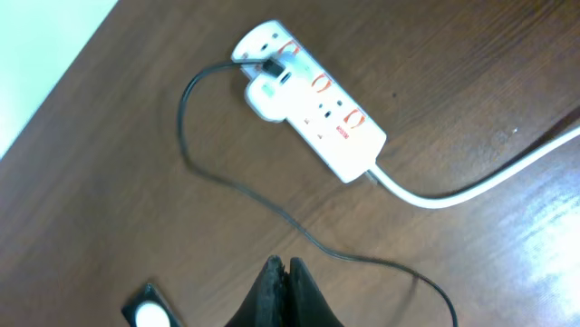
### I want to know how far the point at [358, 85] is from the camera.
approx. 342 mm

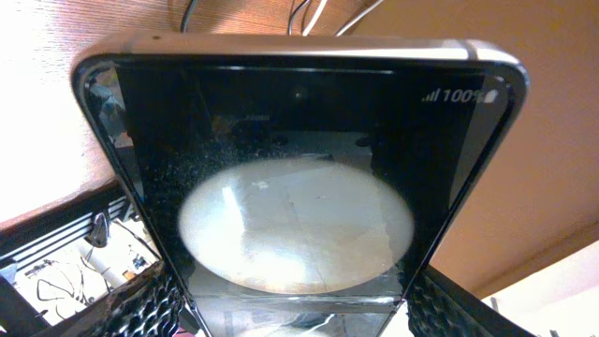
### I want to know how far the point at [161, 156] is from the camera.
approx. 58 mm

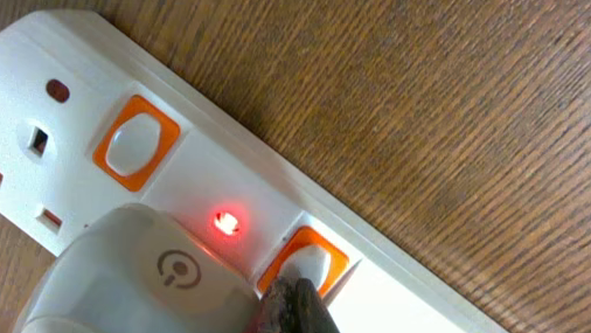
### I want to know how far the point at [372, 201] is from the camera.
approx. 114 mm

